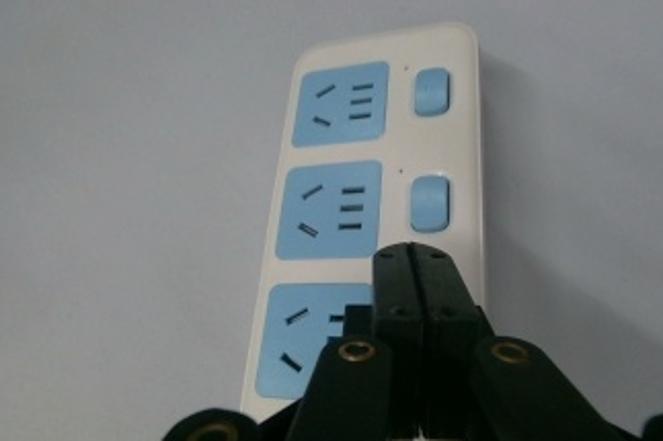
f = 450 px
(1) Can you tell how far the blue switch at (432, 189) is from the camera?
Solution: It's roughly 13.6 cm from the lens.
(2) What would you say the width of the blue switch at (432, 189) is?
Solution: I'd estimate 1.1 cm.
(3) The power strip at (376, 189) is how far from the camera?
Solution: 14.3 cm from the camera.
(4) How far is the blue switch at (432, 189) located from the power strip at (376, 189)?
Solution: My estimate is 1.8 cm.
